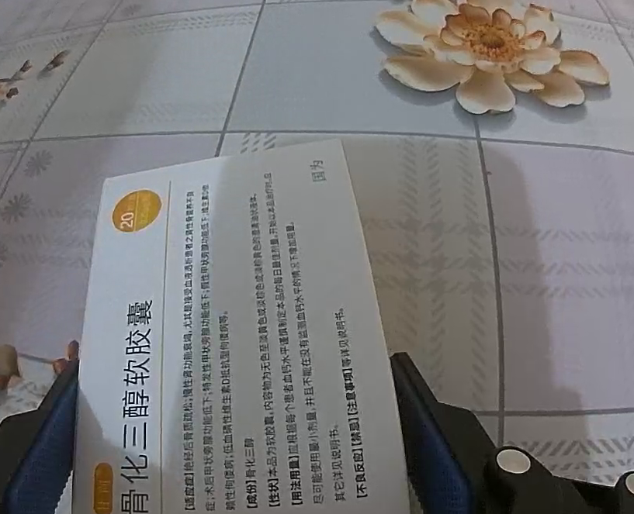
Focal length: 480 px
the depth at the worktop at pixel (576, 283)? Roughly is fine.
approximately 13 cm
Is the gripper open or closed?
The gripper is open, with its two jaws spread apart.
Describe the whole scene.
A white box printed with Chinese text sits between two dark jaws with blue pads. Beneath it is a pale surface with a checked pattern of lines and hatching. A cream and orange flower design shows in the upper right.
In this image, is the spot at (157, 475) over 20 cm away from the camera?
no
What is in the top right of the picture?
A cream and orange flower
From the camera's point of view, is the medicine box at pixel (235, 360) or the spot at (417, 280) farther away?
the spot at (417, 280)
